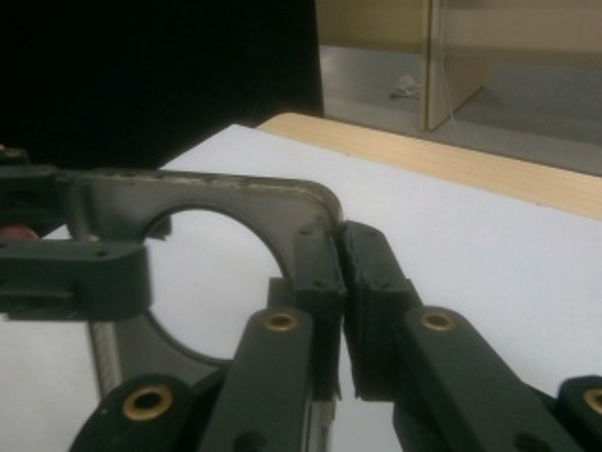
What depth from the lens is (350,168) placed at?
1.455ft

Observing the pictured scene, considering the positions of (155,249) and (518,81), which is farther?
(518,81)

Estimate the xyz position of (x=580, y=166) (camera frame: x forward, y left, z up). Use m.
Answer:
(1.455, -0.994, 0.211)

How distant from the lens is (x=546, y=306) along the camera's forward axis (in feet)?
0.888

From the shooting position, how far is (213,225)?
1.310 feet

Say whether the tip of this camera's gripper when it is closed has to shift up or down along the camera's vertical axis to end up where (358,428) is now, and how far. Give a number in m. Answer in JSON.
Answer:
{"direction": "down", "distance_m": 0.105}

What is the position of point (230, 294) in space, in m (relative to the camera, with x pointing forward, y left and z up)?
(0.323, 0.056, -0.055)

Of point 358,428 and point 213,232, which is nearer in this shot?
point 358,428

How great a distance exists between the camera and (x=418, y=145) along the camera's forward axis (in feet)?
1.630

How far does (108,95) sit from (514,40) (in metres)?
1.319

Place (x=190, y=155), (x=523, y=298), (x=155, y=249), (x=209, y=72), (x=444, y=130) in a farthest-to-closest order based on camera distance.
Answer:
(x=444, y=130) > (x=209, y=72) > (x=190, y=155) > (x=155, y=249) > (x=523, y=298)

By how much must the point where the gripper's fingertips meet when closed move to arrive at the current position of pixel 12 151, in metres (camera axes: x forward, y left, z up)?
(0.046, 0.121, 0.038)

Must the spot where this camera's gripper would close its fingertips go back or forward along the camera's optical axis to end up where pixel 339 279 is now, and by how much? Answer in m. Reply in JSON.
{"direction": "back", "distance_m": 0.030}

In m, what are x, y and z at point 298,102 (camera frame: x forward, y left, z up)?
(1.477, 0.010, 0.445)

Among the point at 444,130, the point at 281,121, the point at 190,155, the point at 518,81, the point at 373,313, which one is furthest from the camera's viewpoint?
the point at 518,81

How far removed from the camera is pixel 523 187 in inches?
15.74

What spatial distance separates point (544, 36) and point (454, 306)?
56.84 inches

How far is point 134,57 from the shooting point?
1.051m

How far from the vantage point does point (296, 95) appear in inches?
57.60

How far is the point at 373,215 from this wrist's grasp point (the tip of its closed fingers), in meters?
0.269

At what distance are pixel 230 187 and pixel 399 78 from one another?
7.884 ft

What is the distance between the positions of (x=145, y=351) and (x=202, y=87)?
1259mm

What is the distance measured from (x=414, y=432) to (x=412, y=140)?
482 mm

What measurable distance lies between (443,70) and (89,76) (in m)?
1.283

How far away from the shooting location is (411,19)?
62.43 inches

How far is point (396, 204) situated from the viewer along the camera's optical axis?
0.382m

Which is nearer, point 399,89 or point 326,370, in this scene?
point 326,370
